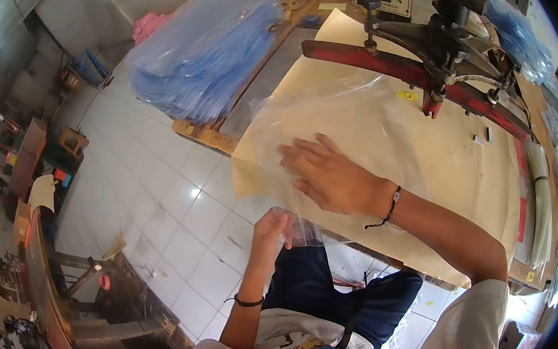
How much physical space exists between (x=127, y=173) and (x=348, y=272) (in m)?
1.972

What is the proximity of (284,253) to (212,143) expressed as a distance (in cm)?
37.7

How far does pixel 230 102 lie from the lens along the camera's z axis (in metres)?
0.429

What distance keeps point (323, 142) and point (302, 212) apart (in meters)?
0.119

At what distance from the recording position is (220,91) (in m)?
0.397

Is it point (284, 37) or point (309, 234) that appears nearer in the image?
point (309, 234)

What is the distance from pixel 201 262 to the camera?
1184 millimetres

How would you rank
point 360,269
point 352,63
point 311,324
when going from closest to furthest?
1. point 352,63
2. point 311,324
3. point 360,269

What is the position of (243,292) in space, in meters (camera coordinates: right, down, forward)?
(-0.061, 0.220, 0.344)

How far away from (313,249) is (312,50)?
0.526 meters

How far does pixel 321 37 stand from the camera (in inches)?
17.58

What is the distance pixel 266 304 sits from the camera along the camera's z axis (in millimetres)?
514

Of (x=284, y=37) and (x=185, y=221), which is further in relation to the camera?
(x=185, y=221)

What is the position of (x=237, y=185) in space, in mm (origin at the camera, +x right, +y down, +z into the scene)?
(-79, 21, 398)

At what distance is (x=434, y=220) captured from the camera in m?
0.215

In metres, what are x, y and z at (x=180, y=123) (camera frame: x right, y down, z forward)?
(-0.237, -0.124, 0.460)

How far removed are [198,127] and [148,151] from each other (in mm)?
1558

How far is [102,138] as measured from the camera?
196.6cm

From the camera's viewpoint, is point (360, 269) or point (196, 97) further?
point (360, 269)

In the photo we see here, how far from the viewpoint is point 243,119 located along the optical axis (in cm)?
40.6

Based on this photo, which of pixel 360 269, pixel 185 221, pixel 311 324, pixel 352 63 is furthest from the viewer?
pixel 185 221

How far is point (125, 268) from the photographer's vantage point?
122.9 centimetres

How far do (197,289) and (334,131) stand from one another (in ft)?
4.066
